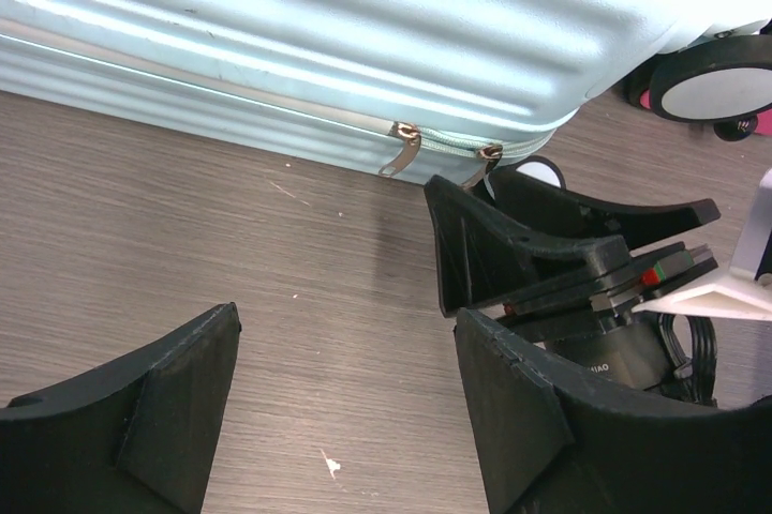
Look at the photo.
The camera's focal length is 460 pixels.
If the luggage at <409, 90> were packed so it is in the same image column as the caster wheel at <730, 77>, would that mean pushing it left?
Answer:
no
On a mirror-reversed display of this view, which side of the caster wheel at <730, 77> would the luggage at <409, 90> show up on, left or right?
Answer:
right
